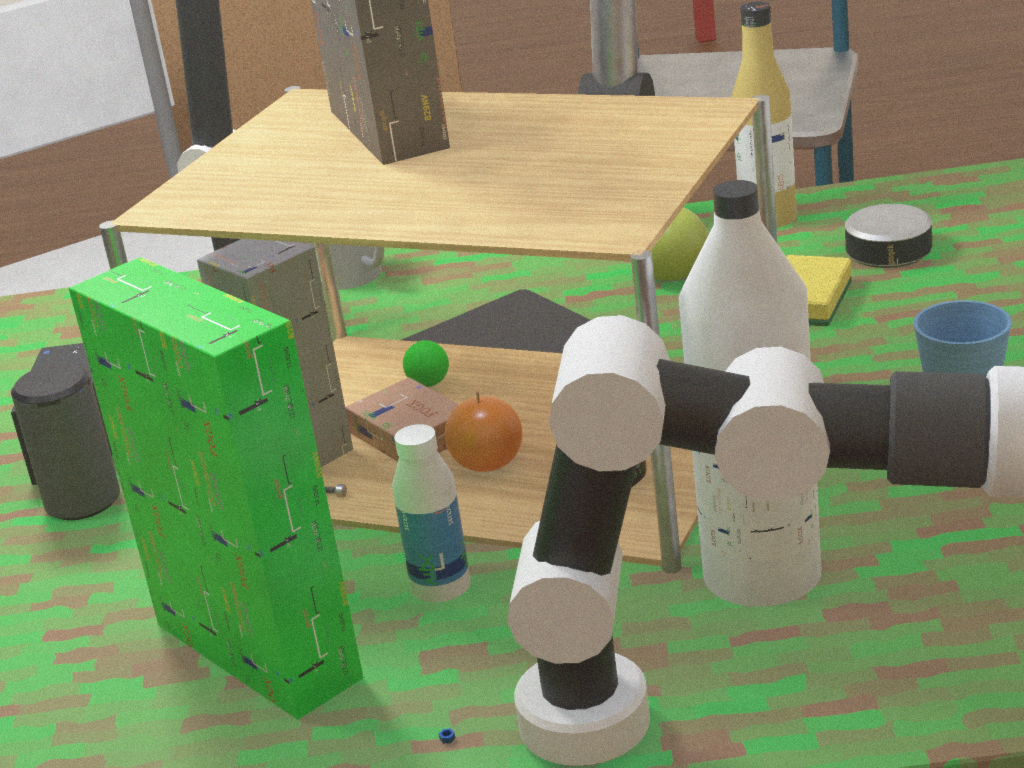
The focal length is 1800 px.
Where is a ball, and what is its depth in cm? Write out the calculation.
Position in the image: (426, 363)
Endpoints: (405, 352), (446, 372)
Size in the image = sqrt((446 - 405)^2 + (372 - 352)^2) = 46 px
Physical size ≈ 4.2 cm
Depth = focal length * physical size / size in the image = 1800 * 4.2 / 46 = 164.3 cm
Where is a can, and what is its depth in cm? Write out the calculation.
Position in the image: (888, 235)
Endpoints: (845, 236), (931, 236)
Size in the image = 931 - 845 = 86 px
Physical size ≈ 8.3 cm
Depth = focal length * physical size / size in the image = 1800 * 8.3 / 86 = 173.7 cm
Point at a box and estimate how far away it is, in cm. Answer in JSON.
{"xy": [397, 413], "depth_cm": 157.0}
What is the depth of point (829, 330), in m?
1.676
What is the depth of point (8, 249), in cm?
410.1
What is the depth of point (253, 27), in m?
3.033
